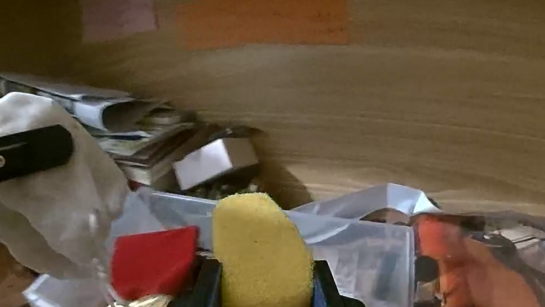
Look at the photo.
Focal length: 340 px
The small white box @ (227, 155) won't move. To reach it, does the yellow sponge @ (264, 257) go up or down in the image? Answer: Up.
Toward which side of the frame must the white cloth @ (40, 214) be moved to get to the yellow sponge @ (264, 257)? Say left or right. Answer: Right.
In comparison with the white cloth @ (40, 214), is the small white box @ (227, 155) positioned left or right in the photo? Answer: Right.
